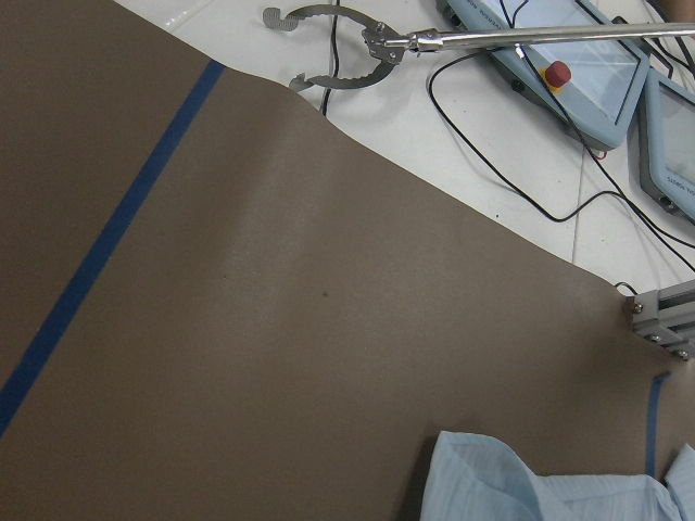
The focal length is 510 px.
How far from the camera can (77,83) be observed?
0.284 m

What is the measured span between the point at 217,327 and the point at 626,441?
303 mm

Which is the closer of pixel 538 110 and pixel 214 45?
pixel 214 45

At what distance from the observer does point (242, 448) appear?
0.841ft

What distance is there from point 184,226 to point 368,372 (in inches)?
5.35

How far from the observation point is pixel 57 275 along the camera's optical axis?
0.247m

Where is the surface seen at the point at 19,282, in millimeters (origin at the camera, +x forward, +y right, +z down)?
(239, -156, 9)

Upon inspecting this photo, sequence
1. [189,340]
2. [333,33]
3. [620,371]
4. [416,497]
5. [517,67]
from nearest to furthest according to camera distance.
[189,340]
[416,497]
[620,371]
[333,33]
[517,67]

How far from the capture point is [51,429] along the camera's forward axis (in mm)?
225

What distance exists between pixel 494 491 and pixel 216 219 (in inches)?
9.20

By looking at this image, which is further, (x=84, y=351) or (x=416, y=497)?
(x=416, y=497)

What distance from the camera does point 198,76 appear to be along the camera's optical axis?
319mm

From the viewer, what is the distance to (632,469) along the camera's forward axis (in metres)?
0.359

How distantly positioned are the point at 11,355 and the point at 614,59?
2.492 ft

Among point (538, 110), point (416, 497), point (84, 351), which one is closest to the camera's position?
point (84, 351)

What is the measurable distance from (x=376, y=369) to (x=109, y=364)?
0.478 ft

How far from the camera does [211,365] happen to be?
0.866ft

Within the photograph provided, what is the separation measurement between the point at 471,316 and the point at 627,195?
0.425 m

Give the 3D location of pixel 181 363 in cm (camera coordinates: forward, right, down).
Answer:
(25.8, -8.5, 5.1)

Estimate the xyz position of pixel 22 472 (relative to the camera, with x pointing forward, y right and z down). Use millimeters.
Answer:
(215, -140, 90)

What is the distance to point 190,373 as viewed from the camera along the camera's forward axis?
0.258m

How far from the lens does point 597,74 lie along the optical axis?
2.154 feet

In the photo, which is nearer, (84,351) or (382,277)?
(84,351)
